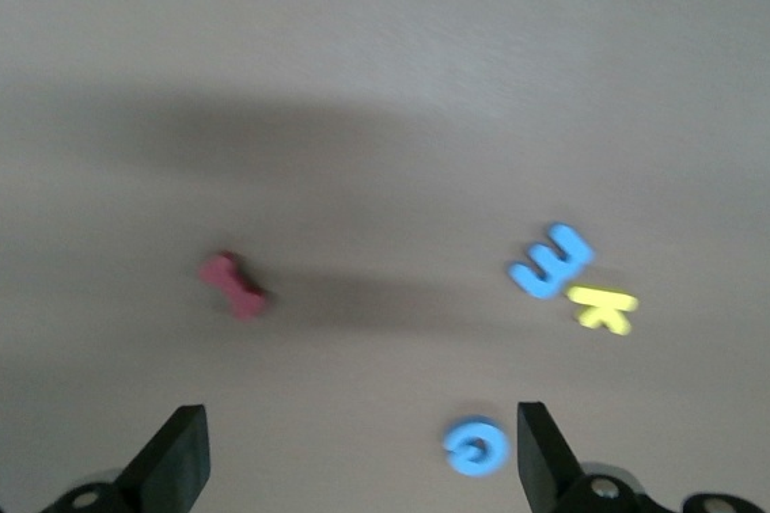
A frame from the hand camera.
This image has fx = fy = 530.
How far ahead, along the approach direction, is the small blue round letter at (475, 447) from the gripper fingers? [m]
0.09 m
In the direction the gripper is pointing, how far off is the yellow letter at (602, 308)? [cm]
9 cm
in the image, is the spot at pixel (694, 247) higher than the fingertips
Yes
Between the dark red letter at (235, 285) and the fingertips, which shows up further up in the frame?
The dark red letter at (235, 285)
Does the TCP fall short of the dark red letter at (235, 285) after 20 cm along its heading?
No
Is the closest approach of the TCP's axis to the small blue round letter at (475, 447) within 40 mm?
No
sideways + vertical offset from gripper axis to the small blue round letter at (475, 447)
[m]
Right 0.05 m / down 0.07 m
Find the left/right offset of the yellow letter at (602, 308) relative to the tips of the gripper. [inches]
Right 4 in
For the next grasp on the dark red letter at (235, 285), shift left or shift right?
Left
